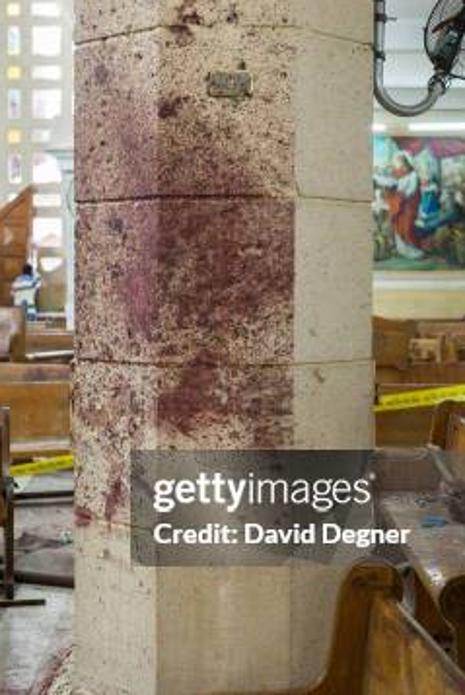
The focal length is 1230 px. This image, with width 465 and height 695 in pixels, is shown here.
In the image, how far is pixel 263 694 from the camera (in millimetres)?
3196

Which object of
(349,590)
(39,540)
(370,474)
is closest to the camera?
(349,590)

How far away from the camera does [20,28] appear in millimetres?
23765

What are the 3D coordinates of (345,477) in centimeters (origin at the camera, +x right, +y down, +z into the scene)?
(33, 38, 361)

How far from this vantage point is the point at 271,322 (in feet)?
11.5

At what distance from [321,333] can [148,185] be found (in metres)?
0.67

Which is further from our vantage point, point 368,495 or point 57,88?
point 57,88

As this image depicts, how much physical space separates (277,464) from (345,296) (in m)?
0.54

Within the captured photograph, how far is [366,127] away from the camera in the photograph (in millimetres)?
3681

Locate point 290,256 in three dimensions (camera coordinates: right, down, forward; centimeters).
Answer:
(17, -26, 352)

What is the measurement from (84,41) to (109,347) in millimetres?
911

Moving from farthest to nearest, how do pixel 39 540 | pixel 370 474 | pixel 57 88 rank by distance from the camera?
pixel 57 88 > pixel 39 540 > pixel 370 474

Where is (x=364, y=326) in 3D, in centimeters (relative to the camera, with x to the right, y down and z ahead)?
(40, -7, 374)

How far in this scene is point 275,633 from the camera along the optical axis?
356 cm

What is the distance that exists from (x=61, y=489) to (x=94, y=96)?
6.45 metres

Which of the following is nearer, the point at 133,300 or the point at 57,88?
the point at 133,300

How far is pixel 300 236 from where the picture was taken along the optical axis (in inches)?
139

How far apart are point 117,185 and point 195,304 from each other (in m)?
0.43

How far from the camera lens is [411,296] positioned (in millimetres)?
20122

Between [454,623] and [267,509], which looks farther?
[454,623]

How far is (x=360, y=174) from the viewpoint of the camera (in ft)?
12.2

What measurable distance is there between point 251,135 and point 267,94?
4.8 inches

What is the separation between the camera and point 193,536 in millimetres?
3537
